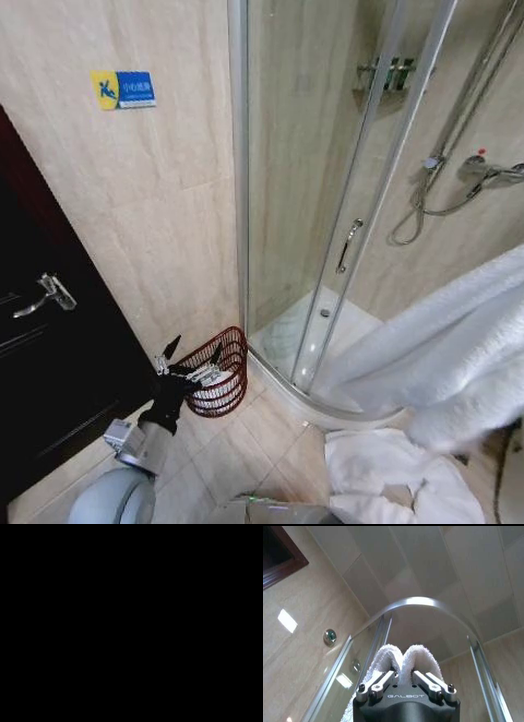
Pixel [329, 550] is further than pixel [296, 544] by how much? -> It's 16.4 centimeters deeper.
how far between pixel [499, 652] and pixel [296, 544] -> The distance is about 178.2 centimeters.
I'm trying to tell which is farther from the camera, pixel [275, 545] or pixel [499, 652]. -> Pixel [499, 652] is deeper.
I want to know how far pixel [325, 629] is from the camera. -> That's 99.3 centimeters.
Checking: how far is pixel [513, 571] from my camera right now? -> About 95.1 centimeters from the camera.
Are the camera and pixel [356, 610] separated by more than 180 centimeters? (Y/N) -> N
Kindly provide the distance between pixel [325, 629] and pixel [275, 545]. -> roughly 55.6 centimeters
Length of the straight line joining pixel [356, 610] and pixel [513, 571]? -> roughly 129.4 centimeters
